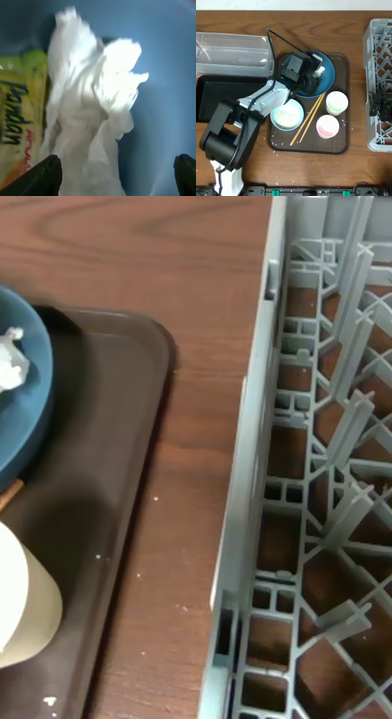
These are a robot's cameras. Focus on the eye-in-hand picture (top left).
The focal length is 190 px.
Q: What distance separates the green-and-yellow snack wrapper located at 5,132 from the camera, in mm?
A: ~105 mm
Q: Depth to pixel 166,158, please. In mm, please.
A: ~118 mm
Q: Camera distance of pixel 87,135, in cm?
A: ~11.3 cm
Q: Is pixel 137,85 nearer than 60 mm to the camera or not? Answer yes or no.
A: No
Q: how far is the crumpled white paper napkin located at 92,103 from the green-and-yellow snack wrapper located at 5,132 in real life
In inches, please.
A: ~1.9 in
